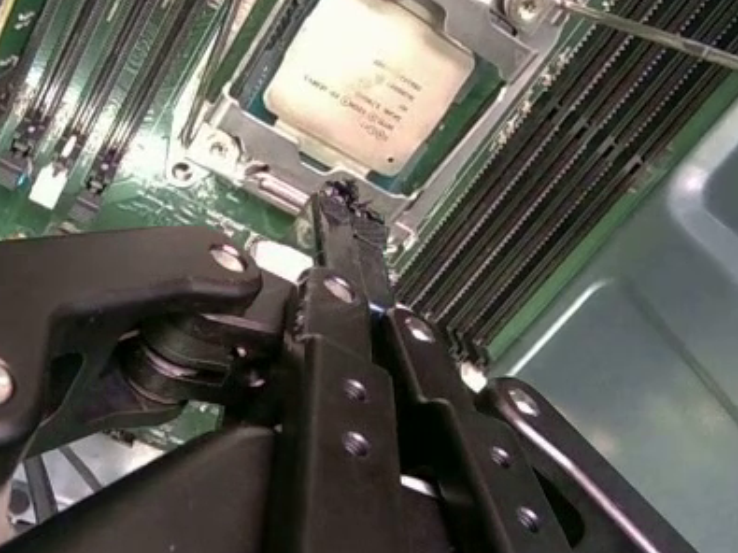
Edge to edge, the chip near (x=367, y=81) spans 4.3 centimeters.
